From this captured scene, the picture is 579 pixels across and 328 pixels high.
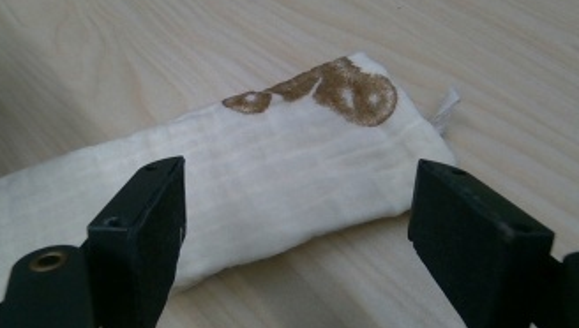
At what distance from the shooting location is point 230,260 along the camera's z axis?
0.139 meters

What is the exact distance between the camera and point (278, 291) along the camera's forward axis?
139 mm

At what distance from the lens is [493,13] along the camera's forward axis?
0.210m

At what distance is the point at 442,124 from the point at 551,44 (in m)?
0.081

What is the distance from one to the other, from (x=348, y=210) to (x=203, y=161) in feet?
0.197

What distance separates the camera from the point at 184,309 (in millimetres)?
135

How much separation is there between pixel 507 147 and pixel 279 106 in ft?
0.326

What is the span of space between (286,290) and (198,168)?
57mm

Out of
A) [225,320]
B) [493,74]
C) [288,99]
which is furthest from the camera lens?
[493,74]

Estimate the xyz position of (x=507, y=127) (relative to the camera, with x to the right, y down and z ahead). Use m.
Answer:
(0.096, -0.016, 0.176)

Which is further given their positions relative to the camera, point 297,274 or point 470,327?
point 297,274

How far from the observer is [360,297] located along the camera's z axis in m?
0.140

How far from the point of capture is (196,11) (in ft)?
0.675

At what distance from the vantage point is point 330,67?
0.172 m

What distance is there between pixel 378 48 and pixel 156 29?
4.61 inches

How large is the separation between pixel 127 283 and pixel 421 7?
206 mm

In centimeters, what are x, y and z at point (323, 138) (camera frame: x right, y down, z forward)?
(1.4, -1.0, 15.7)

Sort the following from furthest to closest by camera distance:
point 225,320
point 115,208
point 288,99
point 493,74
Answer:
point 493,74 > point 288,99 > point 225,320 > point 115,208

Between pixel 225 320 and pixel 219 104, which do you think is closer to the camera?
pixel 225 320

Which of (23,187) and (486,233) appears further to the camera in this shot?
(23,187)

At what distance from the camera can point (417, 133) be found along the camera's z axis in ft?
0.517

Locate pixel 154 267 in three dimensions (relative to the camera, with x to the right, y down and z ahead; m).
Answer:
(-0.025, 0.019, 0.071)

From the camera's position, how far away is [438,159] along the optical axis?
15.3 cm
